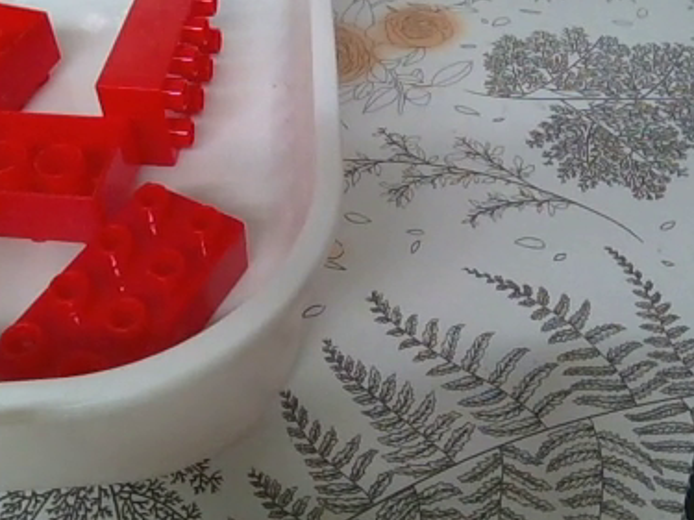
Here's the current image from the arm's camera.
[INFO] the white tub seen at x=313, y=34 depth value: 6.5 in
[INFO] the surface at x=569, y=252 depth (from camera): 8.4 in
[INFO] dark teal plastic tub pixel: dark teal plastic tub not visible
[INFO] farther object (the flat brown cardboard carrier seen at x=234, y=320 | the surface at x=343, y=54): no flat brown cardboard carrier in this image
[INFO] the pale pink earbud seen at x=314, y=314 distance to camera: not in this picture
